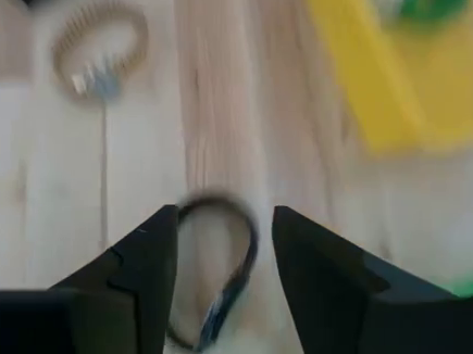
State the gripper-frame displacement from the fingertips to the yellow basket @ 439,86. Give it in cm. 13.9 cm right, 2.4 cm up, 11.9 cm forward
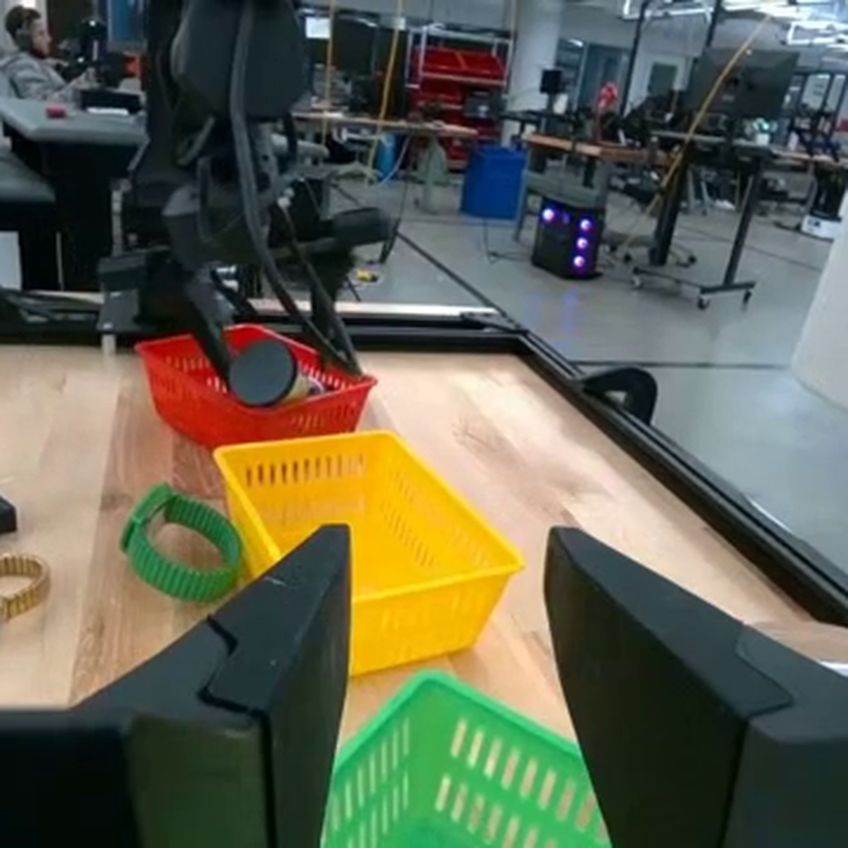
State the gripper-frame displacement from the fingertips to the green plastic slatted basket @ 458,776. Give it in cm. 1.8 cm right, 16.1 cm down, 12.2 cm forward
